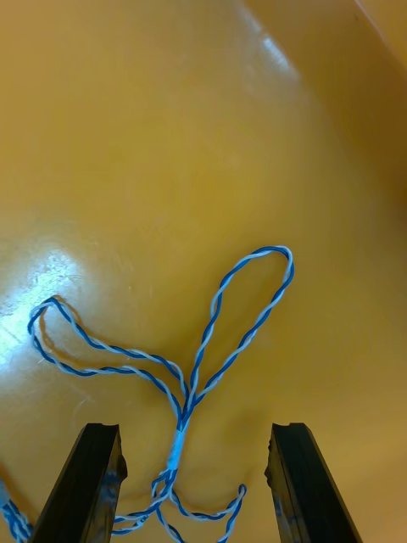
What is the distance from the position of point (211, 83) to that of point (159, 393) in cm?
10.5

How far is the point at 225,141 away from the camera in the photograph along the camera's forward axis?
10.2 centimetres

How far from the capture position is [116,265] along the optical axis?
11.2cm

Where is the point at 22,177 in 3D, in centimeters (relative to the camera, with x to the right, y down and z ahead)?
(-5.5, -3.0, 10.6)

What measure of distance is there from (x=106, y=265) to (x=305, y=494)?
0.278ft

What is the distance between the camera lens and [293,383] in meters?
0.121

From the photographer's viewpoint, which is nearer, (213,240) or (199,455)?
(213,240)

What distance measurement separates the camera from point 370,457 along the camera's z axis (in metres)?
0.129

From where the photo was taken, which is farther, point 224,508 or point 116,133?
point 224,508

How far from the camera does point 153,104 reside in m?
0.100

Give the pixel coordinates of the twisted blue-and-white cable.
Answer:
(188, 399)

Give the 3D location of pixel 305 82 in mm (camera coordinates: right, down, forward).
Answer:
(32, -55, 97)

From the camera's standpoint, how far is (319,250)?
10.9 cm

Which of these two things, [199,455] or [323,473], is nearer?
[323,473]

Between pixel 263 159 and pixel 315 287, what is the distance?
0.045 metres

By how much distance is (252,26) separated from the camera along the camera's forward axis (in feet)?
0.308

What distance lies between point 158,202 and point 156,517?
130 millimetres

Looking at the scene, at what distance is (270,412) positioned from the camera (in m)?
0.125
